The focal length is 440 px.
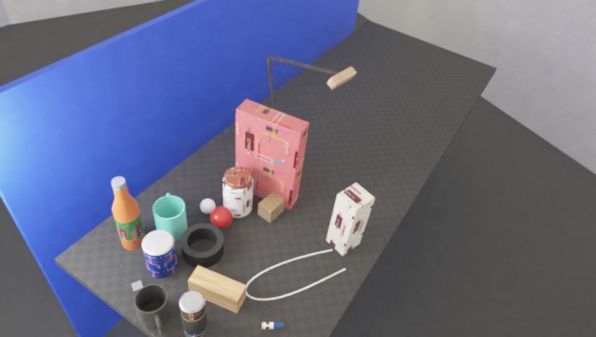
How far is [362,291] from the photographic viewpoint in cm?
185.3

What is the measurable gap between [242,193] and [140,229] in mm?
275

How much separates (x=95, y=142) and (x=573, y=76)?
2.531 meters

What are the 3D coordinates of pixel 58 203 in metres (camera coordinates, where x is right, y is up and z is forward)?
(-0.622, -0.092, 1.140)

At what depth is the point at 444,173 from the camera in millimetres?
2438

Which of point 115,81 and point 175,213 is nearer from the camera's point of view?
point 115,81

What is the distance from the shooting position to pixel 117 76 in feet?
3.660

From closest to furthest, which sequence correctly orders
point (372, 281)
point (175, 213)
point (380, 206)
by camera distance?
point (175, 213)
point (380, 206)
point (372, 281)

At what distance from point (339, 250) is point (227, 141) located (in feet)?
1.811

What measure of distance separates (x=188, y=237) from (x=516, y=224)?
5.775 ft

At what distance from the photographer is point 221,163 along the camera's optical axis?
4.624 feet

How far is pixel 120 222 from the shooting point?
106.8 cm

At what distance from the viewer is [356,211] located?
107.2 cm

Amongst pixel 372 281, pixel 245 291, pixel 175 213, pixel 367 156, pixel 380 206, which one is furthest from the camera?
pixel 372 281

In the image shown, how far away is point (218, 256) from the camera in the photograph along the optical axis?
1136 mm

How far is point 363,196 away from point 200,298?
0.457 meters

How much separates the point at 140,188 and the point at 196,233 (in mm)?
348

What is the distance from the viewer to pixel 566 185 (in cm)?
246.8

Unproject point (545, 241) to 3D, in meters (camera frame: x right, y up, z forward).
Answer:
(1.217, -0.358, 2.159)

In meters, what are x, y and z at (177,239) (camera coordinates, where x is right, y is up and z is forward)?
(-0.324, -0.192, 1.180)

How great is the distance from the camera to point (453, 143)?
8.642 ft

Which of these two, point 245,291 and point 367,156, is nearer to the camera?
point 245,291
